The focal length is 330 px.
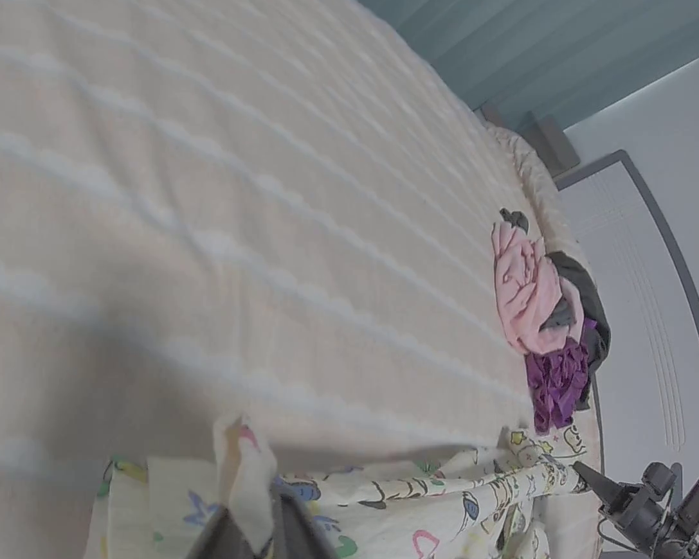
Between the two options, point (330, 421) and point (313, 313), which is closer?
point (330, 421)

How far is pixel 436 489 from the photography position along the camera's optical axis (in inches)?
7.97

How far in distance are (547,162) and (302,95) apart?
1482 millimetres

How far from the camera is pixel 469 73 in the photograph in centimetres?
134.2

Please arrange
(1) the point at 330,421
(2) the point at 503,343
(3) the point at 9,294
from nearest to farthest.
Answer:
(3) the point at 9,294, (1) the point at 330,421, (2) the point at 503,343

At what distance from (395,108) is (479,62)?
1.080 m

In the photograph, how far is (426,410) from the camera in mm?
299

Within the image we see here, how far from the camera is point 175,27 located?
0.262 m

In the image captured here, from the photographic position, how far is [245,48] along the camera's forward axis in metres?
0.325

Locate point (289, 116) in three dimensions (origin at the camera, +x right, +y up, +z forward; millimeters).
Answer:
(-55, 167, 322)

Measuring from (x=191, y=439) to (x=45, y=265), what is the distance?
119 mm

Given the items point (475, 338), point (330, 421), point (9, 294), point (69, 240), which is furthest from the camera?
point (475, 338)

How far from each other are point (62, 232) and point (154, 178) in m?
0.072

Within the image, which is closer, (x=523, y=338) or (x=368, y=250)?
(x=368, y=250)

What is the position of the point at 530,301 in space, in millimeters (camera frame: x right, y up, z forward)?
(296, -29, 530)

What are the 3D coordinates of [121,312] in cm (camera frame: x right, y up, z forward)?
(-11.5, -1.5, 14.3)

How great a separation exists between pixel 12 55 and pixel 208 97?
16.1cm

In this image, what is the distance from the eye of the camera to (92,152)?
16.0cm

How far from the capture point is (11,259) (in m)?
0.109

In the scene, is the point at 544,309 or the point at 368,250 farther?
the point at 544,309

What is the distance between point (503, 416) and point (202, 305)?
42.3cm

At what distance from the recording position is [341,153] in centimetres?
36.2

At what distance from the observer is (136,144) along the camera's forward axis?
0.185 m
